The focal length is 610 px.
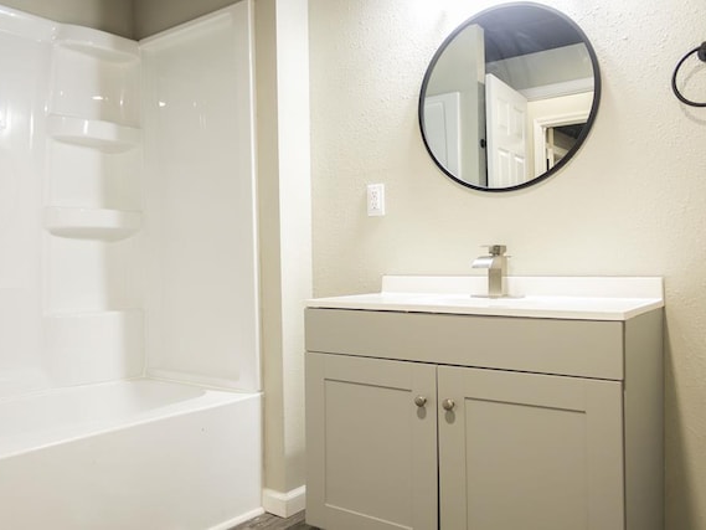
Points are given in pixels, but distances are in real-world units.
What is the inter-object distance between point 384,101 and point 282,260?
2.33 feet

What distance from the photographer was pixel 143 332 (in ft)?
9.13

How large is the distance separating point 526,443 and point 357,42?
5.26ft

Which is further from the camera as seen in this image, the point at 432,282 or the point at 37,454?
the point at 432,282

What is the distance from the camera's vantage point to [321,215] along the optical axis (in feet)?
8.03

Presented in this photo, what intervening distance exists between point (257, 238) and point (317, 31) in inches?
34.4

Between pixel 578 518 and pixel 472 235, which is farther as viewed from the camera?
pixel 472 235

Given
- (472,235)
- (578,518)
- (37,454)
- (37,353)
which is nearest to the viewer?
(578,518)

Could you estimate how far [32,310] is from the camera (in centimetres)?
245

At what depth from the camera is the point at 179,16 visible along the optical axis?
2663 mm

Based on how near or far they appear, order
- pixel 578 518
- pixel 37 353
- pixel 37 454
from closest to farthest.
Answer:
pixel 578 518 → pixel 37 454 → pixel 37 353

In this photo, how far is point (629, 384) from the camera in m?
1.40

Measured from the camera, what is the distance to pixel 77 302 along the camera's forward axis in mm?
2615

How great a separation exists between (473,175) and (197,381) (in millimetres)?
1404

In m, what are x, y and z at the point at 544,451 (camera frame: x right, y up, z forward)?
(0.45, -0.44, 1.46)

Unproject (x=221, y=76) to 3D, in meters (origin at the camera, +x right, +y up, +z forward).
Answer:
(-0.54, 0.77, 2.49)

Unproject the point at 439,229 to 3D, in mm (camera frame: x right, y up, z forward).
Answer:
(304, 126, 2152)

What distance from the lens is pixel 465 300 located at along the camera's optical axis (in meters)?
1.83

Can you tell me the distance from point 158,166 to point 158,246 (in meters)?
0.36

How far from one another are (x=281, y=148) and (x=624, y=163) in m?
1.20

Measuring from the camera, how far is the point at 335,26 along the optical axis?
2415 millimetres

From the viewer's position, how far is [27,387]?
240 centimetres

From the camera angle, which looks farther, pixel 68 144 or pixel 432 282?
pixel 68 144
